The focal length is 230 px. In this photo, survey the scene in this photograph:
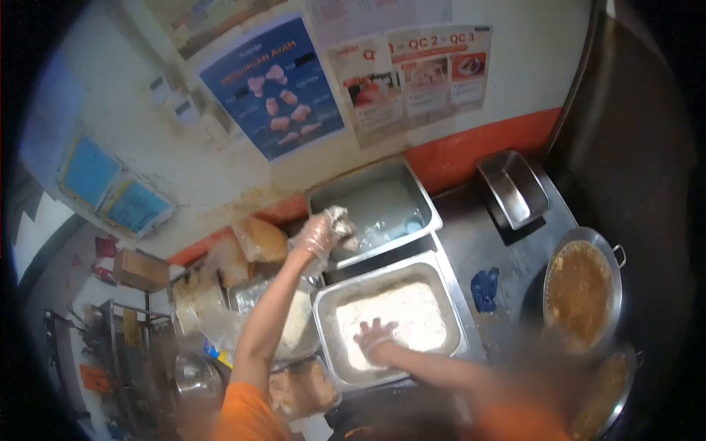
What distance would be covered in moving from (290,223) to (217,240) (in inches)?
10.59

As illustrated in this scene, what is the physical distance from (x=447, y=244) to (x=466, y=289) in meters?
0.197

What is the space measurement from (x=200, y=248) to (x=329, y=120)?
2.084 feet

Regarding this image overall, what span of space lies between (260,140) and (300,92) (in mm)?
146

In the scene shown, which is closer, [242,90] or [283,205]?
[242,90]

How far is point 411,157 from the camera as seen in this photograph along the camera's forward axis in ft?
2.242

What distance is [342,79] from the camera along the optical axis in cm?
39.7

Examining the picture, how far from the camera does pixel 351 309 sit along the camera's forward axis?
624 mm

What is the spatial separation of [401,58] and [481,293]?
76.6cm

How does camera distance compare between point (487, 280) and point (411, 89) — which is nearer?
point (411, 89)

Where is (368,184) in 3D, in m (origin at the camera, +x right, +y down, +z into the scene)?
(0.030, -0.110, 0.686)

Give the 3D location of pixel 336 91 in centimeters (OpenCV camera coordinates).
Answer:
(-4.6, -27.3, 41.7)

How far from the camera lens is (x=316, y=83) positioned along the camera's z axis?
387 mm

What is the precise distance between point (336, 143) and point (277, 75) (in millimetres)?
244

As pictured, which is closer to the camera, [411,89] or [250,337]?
[250,337]

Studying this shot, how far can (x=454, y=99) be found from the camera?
20.06 inches

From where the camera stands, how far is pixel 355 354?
53.6cm

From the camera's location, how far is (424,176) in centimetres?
77.8

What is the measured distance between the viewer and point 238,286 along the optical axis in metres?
0.675

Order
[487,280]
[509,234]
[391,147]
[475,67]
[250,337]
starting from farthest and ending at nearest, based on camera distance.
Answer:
[509,234], [487,280], [391,147], [475,67], [250,337]

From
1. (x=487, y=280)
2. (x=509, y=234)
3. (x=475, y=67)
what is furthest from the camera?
(x=509, y=234)

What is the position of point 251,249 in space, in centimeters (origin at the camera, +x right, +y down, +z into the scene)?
(-30.4, 8.3, 58.7)

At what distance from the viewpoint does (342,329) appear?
584 mm
